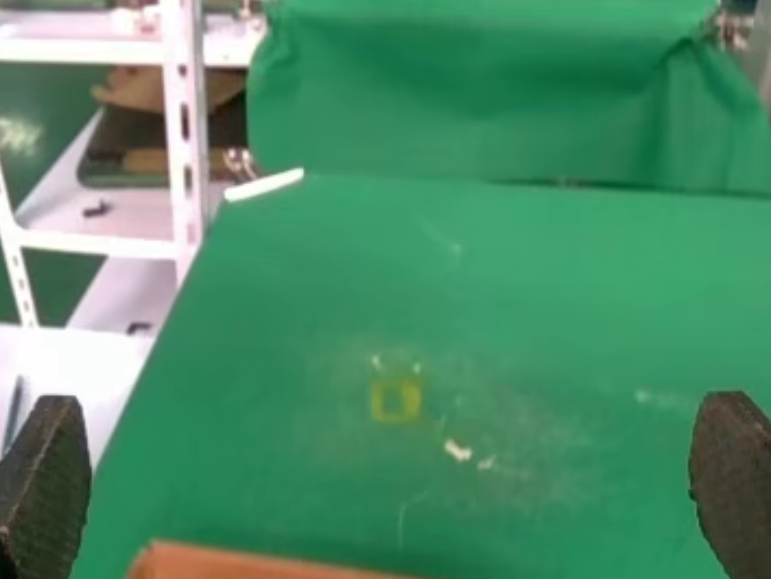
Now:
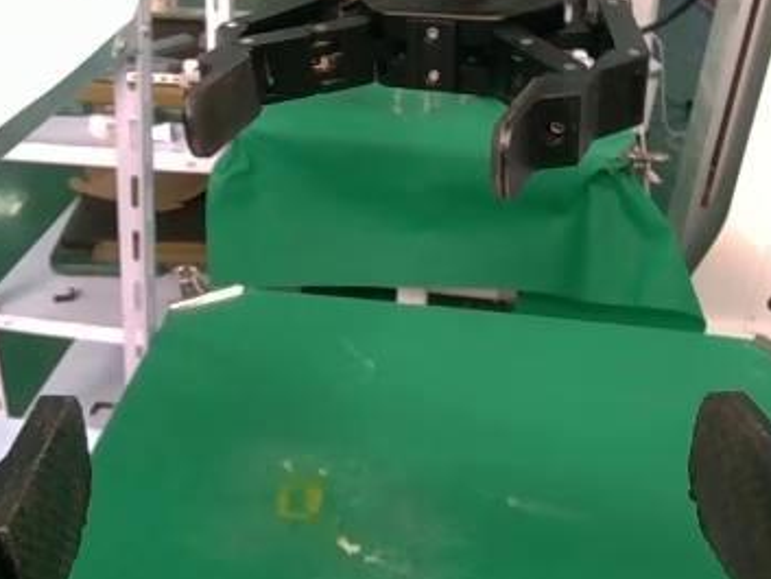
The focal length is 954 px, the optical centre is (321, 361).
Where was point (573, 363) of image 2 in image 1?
[688, 242]
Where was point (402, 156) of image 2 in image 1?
[463, 31]
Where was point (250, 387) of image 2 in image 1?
[323, 279]
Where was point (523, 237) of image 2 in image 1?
[596, 118]
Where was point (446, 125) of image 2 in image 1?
out of view
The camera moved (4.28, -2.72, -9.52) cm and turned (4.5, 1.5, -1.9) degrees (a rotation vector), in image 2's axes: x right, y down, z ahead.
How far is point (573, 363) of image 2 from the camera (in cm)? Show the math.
Match in image 1: (688, 242)
Lens distortion: small
Corrected for the turn = (688, 242) rotated by (-4.5, -1.5, 1.9) degrees = (660, 330)
Shift in x = 660 - 573 = 87 px
Pixels from centre = 660 - 321 = 339 px
Depth = (focal length * move right - pixels from centre * move ahead) / shift = (954 * 4.28 - 339 * (-9.52)) / 87 = (4083.12 - (-3227.28)) / 87 = 7310.4 / 87 = 84.0 cm
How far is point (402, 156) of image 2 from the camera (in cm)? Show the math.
Match in image 1: (463, 31)
Lens distortion: small
Corrected for the turn = (463, 31) rotated by (-4.5, -1.5, 1.9) degrees = (444, 118)
Shift in x = 444 - 402 = 42 px
Pixels from centre = 444 - 321 = 123 px
Depth = (focal length * move right - pixels from centre * move ahead) / shift = (954 * 4.28 - 123 * (-9.52)) / 42 = (4083.12 - (-1170.96)) / 42 = 5254.08 / 42 = 125.1 cm
